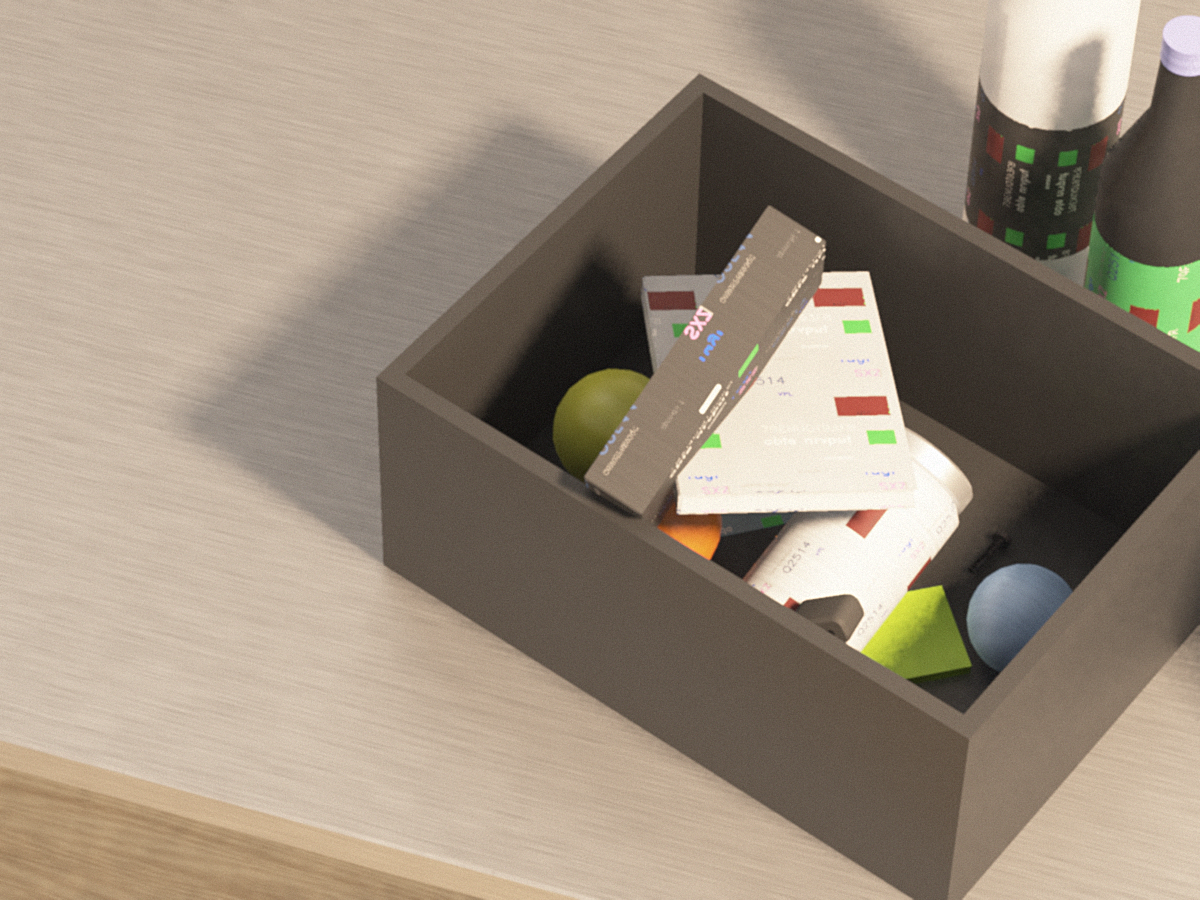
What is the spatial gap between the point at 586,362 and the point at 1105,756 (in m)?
0.400

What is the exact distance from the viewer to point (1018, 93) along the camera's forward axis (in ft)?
8.463

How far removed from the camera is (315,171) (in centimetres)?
277.4

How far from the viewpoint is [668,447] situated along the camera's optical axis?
237.7 cm

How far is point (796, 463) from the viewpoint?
2.425 metres

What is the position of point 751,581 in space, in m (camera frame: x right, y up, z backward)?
(0.085, -0.074, -2.482)

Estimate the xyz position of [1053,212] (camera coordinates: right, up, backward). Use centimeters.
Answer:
(27.3, 14.3, -264.8)

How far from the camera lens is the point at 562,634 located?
8.180 feet

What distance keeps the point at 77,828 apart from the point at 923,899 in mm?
1086

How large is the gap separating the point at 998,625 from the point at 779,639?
18.7 cm

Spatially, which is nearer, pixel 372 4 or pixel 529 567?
pixel 529 567

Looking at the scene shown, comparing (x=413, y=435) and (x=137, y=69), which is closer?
(x=413, y=435)

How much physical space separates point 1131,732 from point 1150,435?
0.170m

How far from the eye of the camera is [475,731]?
2.500 metres

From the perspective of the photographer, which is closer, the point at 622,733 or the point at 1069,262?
the point at 622,733

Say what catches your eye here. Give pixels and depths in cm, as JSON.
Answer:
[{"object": "book", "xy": [797, 409], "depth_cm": 246.1}, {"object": "bottle", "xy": [1155, 200], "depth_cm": 249.8}]

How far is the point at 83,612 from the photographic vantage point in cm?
255.0

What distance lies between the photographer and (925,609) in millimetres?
2548
